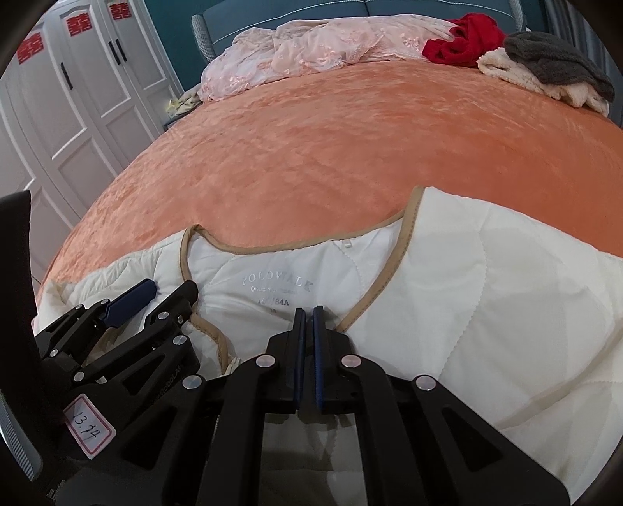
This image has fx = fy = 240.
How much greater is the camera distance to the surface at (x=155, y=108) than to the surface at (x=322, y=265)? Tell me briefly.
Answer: 101.6 centimeters behind.
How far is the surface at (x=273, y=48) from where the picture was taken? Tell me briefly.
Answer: Maybe 67.4 centimeters.
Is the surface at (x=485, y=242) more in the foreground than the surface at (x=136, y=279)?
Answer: Yes.
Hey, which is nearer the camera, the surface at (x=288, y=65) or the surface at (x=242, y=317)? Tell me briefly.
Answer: The surface at (x=242, y=317) is nearer the lens.
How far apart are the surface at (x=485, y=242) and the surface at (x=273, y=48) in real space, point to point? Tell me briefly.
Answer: roughly 100.3 centimeters
